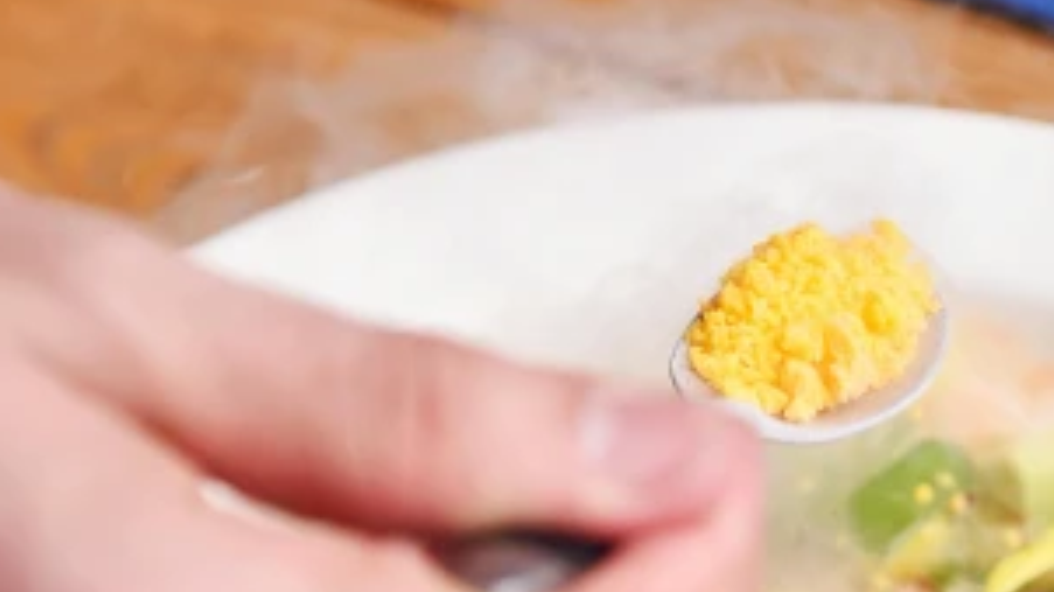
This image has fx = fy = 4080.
> which of the point at <411, 33> and the crumbled egg yolk does the camera see from farther away
(a) the point at <411, 33> (b) the crumbled egg yolk
(a) the point at <411, 33>
> distance camera the point at <985, 544>
(a) 29.2 cm (b) 113.9 cm (c) 57.6 cm
(c) 57.6 cm
> Measure the straight-line distance from the point at <985, 544> to the crumbled egg yolk at pixel <814, 320>.
(a) 7.1 cm (b) 10.7 cm (c) 3.1 cm (d) 4.7 cm
(d) 4.7 cm
> For this photo, is the point at <702, 572> or the point at <334, 124> closer to the camera?
(a) the point at <334, 124> (b) the point at <702, 572>
(b) the point at <702, 572>
> Estimate how far the point at <334, 124> lies from the point at <702, 572> in the physical scene.
(a) 16.3 cm (b) 24.2 cm
(b) 24.2 cm
